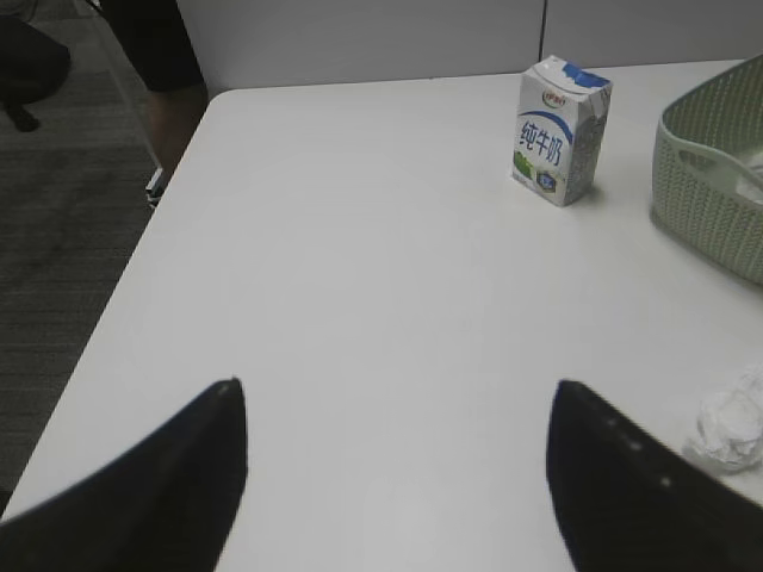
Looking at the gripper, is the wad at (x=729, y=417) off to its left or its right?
right
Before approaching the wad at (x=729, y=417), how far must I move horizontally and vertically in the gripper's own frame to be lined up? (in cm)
20.4 cm right and 13.8 cm down
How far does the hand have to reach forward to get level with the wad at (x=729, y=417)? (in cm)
about 19.8 cm
